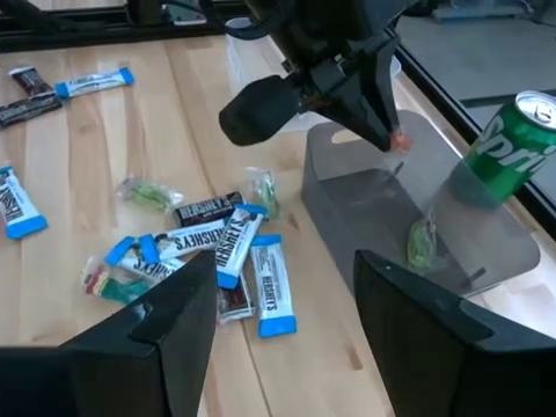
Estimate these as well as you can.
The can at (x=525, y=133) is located 0.343 metres from the end effector's fingertips.
